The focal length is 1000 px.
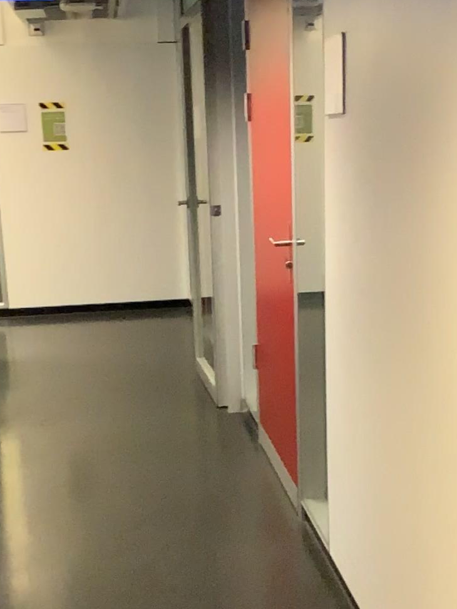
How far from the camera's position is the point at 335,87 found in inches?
124

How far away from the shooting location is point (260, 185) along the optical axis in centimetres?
450

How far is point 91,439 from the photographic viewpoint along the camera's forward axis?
15.8 ft

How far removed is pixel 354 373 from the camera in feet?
10.5

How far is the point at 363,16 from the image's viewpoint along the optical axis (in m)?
2.50

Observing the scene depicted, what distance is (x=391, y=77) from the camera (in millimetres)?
2341

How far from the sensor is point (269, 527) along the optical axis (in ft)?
12.1

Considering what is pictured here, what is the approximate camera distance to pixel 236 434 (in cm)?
485

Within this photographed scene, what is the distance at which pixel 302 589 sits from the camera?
317cm
